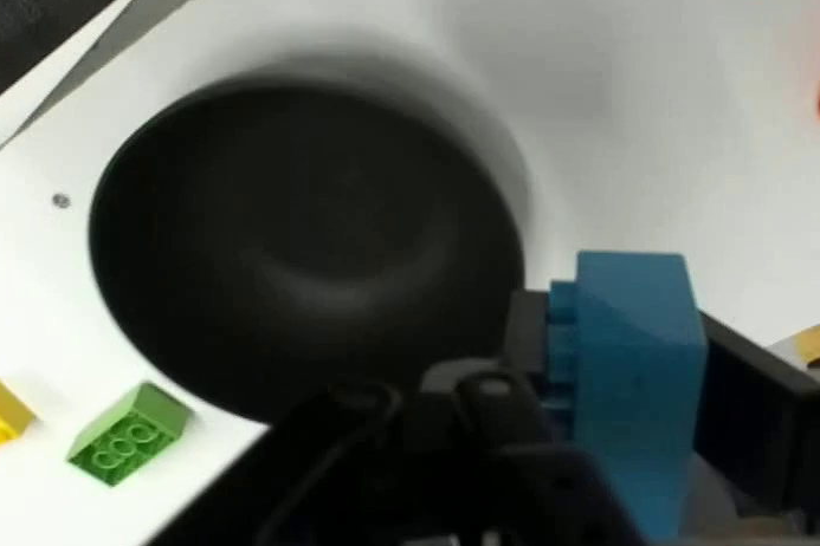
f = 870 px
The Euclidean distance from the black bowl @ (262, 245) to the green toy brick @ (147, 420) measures 126 millimetres.
